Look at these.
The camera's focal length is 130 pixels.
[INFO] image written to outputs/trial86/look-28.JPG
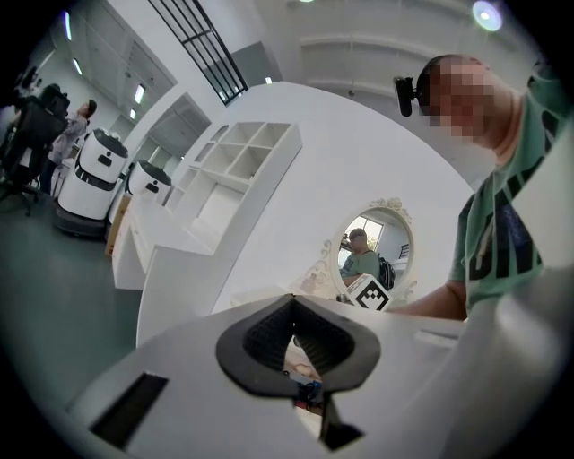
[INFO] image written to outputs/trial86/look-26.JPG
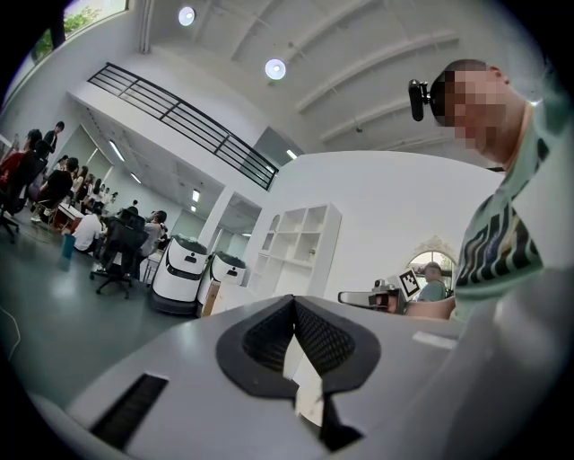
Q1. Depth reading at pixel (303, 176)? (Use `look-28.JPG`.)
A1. It's roughly 106.3 centimetres from the lens.

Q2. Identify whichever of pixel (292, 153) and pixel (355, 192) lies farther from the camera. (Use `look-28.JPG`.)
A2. It's pixel (292, 153).

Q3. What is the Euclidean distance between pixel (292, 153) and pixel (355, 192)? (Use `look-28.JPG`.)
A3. Roughly 62.6 centimetres.

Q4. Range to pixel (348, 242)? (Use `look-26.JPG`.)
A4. 126.7 centimetres.

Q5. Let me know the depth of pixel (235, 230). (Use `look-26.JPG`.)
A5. 750.6 centimetres.

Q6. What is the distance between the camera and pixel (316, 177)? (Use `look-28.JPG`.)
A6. About 102.5 centimetres from the camera.

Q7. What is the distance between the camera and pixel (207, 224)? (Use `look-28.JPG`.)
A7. It's roughly 121.1 centimetres from the lens.

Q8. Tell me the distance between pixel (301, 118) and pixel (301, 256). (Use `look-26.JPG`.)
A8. Approximately 539.1 centimetres.

